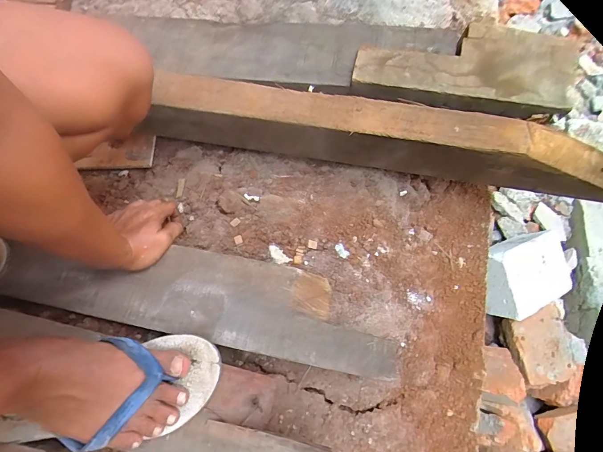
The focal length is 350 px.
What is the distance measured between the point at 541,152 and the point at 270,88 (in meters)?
0.418

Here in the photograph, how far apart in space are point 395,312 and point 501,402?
38.5cm

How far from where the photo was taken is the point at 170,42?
62.6 centimetres

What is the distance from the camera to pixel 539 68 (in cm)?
51.6

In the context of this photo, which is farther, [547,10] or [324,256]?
[547,10]

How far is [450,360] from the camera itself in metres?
0.582

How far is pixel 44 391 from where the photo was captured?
356 mm

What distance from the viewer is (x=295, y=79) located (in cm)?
58.3

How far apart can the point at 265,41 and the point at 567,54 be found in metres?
0.469

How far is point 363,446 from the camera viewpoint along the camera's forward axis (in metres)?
0.505

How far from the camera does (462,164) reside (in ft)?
1.855

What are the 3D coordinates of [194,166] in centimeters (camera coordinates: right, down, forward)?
(-20.7, -11.5, 68.1)

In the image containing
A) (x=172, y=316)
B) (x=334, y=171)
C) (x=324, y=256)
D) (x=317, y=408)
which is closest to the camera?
(x=172, y=316)

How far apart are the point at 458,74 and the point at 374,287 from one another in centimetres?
35.7

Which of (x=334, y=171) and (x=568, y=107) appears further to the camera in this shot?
(x=334, y=171)

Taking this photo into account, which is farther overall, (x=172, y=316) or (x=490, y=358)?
(x=490, y=358)

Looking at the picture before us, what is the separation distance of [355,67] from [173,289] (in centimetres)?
42.8

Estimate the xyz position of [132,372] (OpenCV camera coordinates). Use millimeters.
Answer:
(-180, 156, 375)

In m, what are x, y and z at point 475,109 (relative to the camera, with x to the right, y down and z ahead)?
(0.266, -0.178, 0.537)

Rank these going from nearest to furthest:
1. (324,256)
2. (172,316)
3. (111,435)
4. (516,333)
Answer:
(111,435)
(172,316)
(324,256)
(516,333)

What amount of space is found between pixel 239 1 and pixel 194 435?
1006 millimetres

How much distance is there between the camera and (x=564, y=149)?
53.4cm

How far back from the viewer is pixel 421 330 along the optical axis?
0.580 meters
